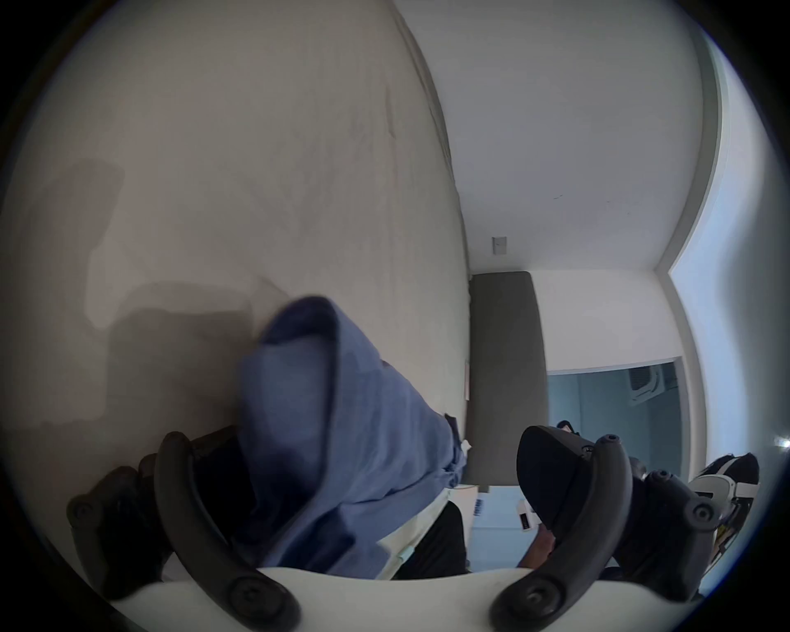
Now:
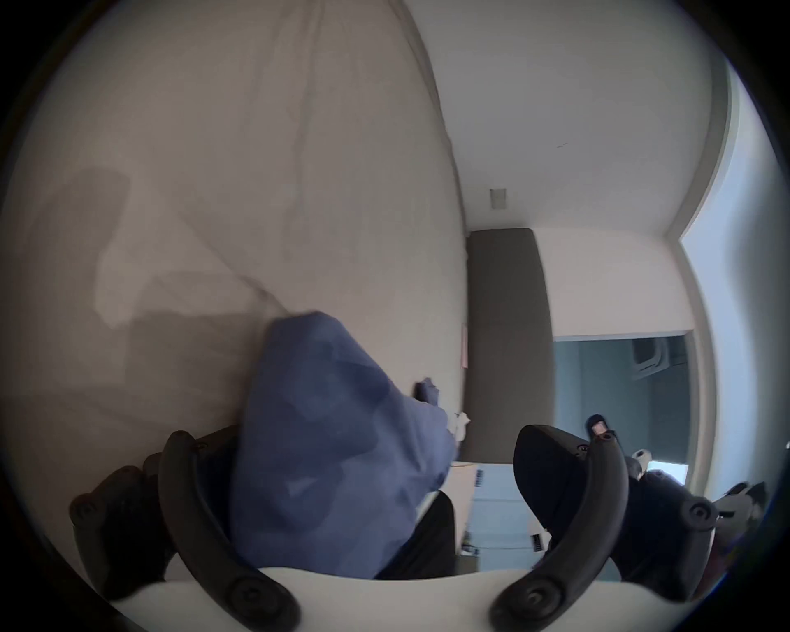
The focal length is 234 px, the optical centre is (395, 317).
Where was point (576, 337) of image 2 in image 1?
[570, 371]
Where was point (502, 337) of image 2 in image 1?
[501, 372]
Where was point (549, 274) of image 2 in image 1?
[544, 314]
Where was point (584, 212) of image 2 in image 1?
[577, 254]
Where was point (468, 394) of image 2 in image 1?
[469, 425]
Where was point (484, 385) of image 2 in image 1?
[485, 414]
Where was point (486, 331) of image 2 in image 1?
[487, 367]
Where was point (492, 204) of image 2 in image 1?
[493, 250]
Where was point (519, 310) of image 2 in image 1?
[516, 347]
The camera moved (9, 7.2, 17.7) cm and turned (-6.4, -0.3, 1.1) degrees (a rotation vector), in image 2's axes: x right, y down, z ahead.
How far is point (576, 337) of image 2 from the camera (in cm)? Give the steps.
Same point in image 1: (570, 371)
Lens distortion: too large to triangulate
Depth ≈ 111.2 cm
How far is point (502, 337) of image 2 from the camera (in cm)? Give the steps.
Same point in image 1: (501, 372)
Lens distortion: too large to triangulate
Depth ≈ 118.7 cm
